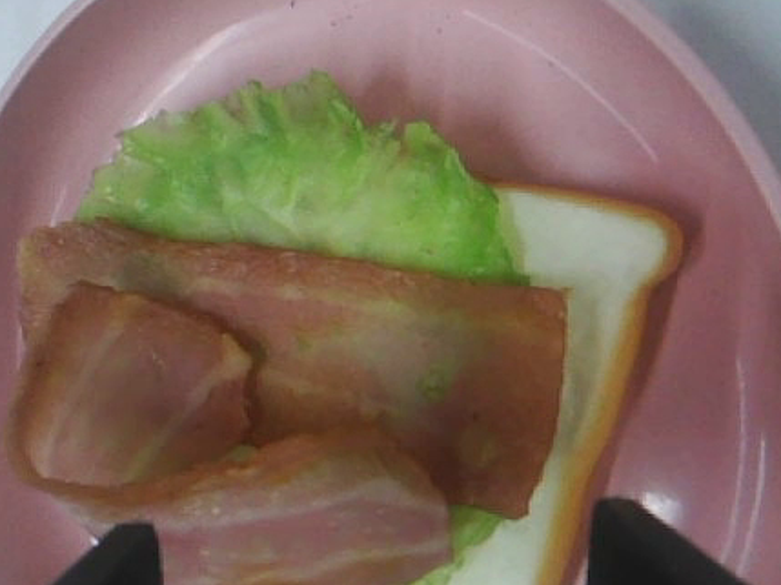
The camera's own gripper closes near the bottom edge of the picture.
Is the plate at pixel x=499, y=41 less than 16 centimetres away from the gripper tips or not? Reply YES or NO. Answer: YES
